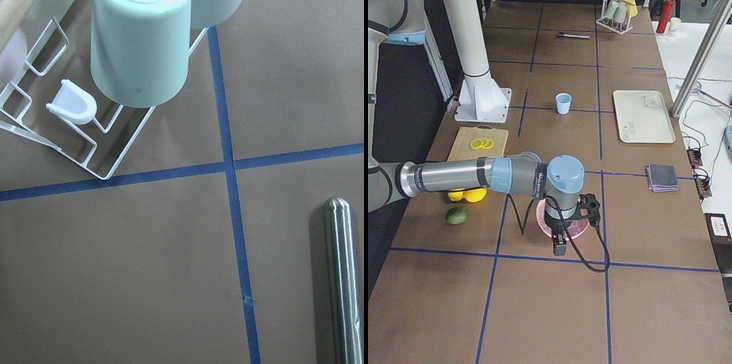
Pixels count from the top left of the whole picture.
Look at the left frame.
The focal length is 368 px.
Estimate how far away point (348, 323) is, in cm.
35.3
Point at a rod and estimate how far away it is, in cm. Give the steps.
Location: (343, 292)
Edges: (330, 289), (358, 287)
Size in the image = sqrt((358 - 330)^2 + (289 - 287)^2) = 28 px
Actual size ≈ 2.6 cm
Distance = focal length * actual size / size in the image = 368 * 2.6 / 28 = 34.2 cm
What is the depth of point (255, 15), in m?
0.364
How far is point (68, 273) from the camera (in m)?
0.368
